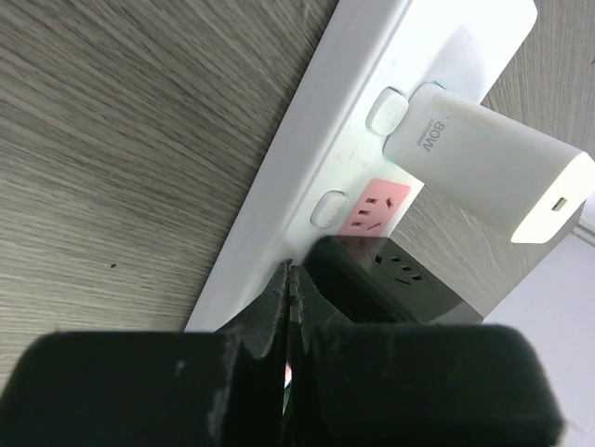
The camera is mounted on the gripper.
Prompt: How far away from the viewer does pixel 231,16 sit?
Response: 108 millimeters

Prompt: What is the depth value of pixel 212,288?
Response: 168 millimeters

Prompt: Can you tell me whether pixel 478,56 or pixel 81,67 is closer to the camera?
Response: pixel 81,67

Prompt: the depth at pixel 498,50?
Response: 145 millimeters

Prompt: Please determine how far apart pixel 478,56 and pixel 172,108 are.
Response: 117 millimeters

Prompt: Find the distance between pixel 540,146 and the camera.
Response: 109 millimeters

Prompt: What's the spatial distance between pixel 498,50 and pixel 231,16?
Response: 108 millimeters

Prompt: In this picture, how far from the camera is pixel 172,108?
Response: 114 millimeters

